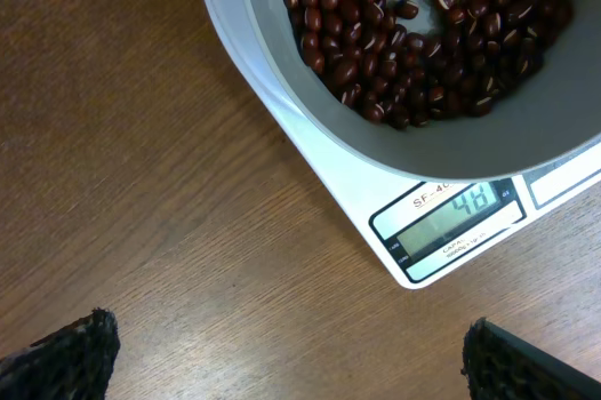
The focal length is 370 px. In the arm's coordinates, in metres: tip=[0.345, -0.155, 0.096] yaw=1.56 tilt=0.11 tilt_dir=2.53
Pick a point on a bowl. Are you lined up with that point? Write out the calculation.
Bowl: pixel (598, 79)
Going straight down, the gripper lands at: (284, 198)
Gap right in the image ≈ 0.086 m
Gap up in the image ≈ 0.063 m
Image right, in the arm's axes = (cos(yaw), sin(yaw)) = (cos(1.56), sin(1.56)) = (0.011, 1.000)
Image up, in the arm's axes = (-sin(yaw), cos(yaw)) = (-1.000, 0.011)
Move = gap right × image right + gap up × image up = 0.086 × (0.011, 1.000) + 0.063 × (-1.000, 0.011) = (-0.062, 0.087) m
Goal = tip + move = (0.345, -0.155) + (-0.062, 0.087) = (0.283, -0.068) m
Distance to move = √((-0.062)² + 0.087²) = 0.107 m
Lined up (within 0.02 m)? 0.107 ≥ 0.02, so no
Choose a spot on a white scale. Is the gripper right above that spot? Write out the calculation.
White scale: pixel (427, 223)
Going straight down, the gripper lands at: (284, 198)
Gap right in the image ≈ 0.070 m
Gap up in the image ≈ -0.007 m
Image right, in the arm's axes = (cos(yaw), sin(yaw)) = (cos(1.56), sin(1.56)) = (0.011, 1.000)
Image up, in the arm's axes = (-sin(yaw), cos(yaw)) = (-1.000, 0.011)
Move = gap right × image right + gap up × image up = 0.070 × (0.011, 1.000) + (-0.007) × (-1.000, 0.011) = (0.008, 0.070) m
Goal = tip + move = (0.345, -0.155) + (0.008, 0.070) = (0.353, -0.085) m
Distance to move = √(0.008² + 0.070²) = 0.070 m
Lined up (within 0.02 m)? 0.070 ≥ 0.02, so no
